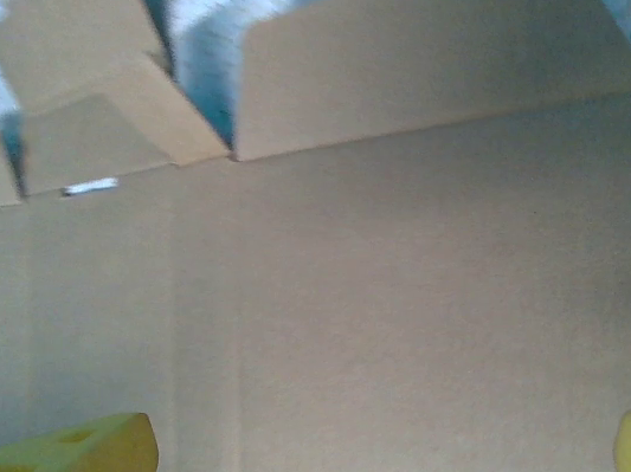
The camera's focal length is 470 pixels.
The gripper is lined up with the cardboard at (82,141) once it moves 180 millimetres to the left and 16 millimetres up.
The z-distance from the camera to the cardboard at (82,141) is 276 millimetres.
